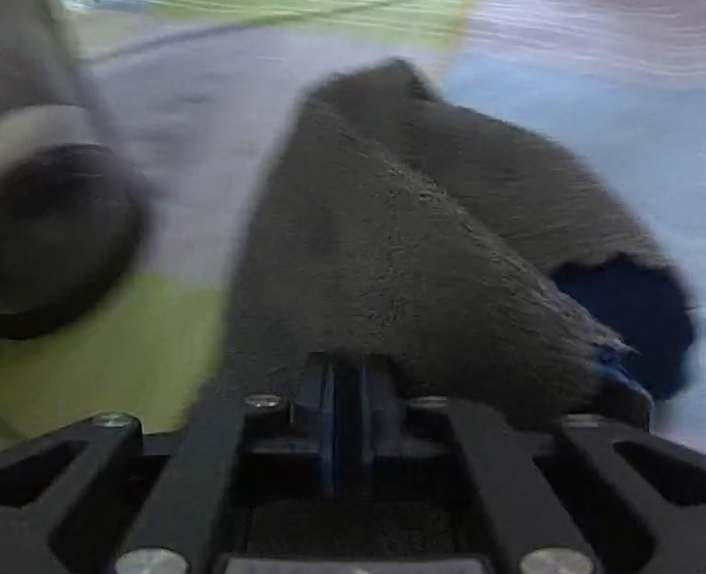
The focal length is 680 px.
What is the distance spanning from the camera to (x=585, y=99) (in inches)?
9.87

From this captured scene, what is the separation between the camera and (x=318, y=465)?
0.09 m

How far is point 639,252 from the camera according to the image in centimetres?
14.8

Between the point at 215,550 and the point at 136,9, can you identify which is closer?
the point at 215,550

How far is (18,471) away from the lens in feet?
0.24

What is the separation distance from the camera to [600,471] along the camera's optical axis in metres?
0.07

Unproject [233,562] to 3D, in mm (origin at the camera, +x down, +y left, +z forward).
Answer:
(26, 11, 60)

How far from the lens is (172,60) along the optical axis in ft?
1.02

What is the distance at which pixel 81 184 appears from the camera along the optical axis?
20.1 cm

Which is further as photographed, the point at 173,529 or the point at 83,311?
the point at 83,311

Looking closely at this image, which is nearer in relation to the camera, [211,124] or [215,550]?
[215,550]

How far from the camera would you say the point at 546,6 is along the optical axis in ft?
0.96

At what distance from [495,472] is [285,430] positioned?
34 mm

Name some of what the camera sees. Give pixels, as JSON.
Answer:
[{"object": "grey cloth", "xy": [416, 240]}]

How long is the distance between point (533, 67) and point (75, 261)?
19.2cm

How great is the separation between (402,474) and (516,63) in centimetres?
22.3

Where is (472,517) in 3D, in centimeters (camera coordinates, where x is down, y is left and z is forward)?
(2.6, -1.3, 7.5)

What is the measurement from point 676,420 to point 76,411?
0.569 ft
